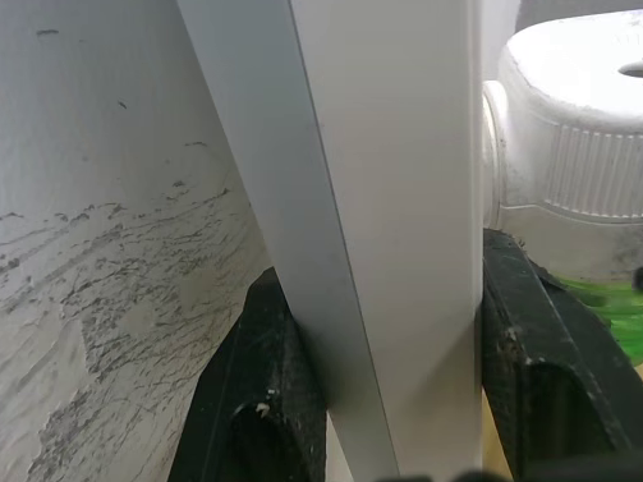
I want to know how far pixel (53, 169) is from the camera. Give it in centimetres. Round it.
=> 9 centimetres
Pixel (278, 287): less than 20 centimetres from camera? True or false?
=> True
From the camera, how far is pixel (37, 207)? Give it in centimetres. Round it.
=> 9 centimetres
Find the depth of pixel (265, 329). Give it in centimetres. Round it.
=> 7 centimetres
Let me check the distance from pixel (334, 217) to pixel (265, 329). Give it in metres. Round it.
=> 0.02 metres
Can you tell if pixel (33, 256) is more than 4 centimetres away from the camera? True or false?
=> True
